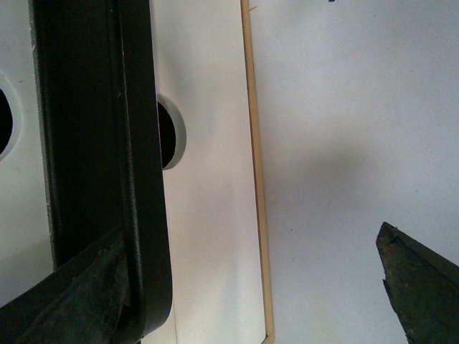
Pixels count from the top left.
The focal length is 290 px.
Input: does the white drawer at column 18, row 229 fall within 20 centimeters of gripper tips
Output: yes
